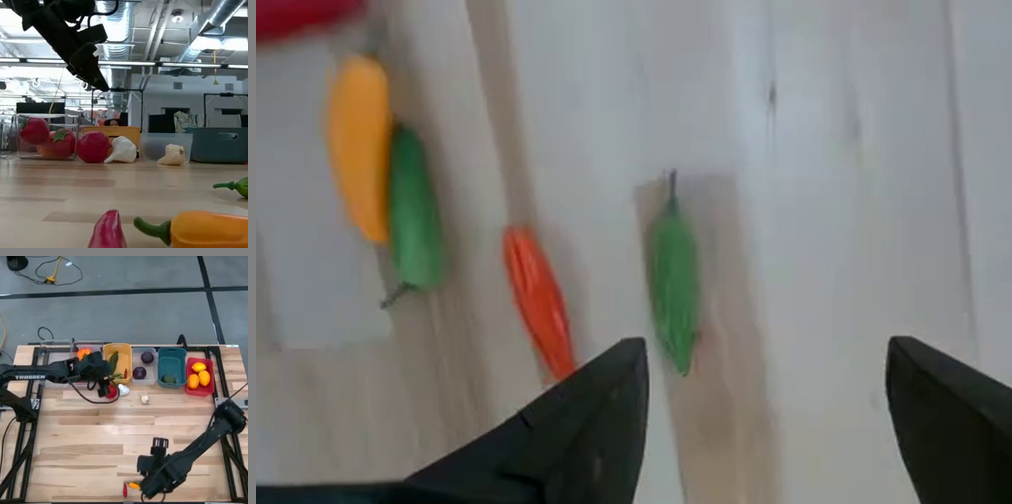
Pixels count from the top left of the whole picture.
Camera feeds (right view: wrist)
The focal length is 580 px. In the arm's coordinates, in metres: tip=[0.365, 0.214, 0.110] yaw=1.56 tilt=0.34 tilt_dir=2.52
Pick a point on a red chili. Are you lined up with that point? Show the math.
Red chili: at (256, 10)
Spot straight below the gripper: (689, 295)
Offset right in the image ≈ -0.129 m
Offset up in the image ≈ 0.088 m
Image right, in the arm's axes = (cos(yaw), sin(yaw)) = (cos(1.56), sin(1.56)) = (0.011, 1.000)
Image up, in the arm's axes = (-sin(yaw), cos(yaw)) = (-1.000, 0.011)
Move = offset right × image right + offset up × image up = -0.129 × (0.011, 1.000) + 0.088 × (-1.000, 0.011) = (-0.089, -0.128) m
New position = tip + move = (0.365, 0.214) + (-0.089, -0.128) = (0.276, 0.086) m
Distance to move = √((-0.089)² + (-0.128)²) = 0.156 m
Lined up (within 0.02 m)? 0.156 ≥ 0.02, so no
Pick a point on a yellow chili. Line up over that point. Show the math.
Yellow chili: at (359, 121)
Spot straight below the gripper: (689, 295)
Offset right in the image ≈ -0.103 m
Offset up in the image ≈ 0.056 m
Image right, in the arm's axes = (cos(yaw), sin(yaw)) = (cos(1.56), sin(1.56)) = (0.011, 1.000)
Image up, in the arm's axes = (-sin(yaw), cos(yaw)) = (-1.000, 0.011)
Move = offset right × image right + offset up × image up = -0.103 × (0.011, 1.000) + 0.056 × (-1.000, 0.011) = (-0.057, -0.102) m
New position = tip + move = (0.365, 0.214) + (-0.057, -0.102) = (0.308, 0.112) m
Distance to move = √((-0.057)² + (-0.102)²) = 0.117 m
Lined up before moving (within 0.02 m)? 0.117 ≥ 0.02, so no
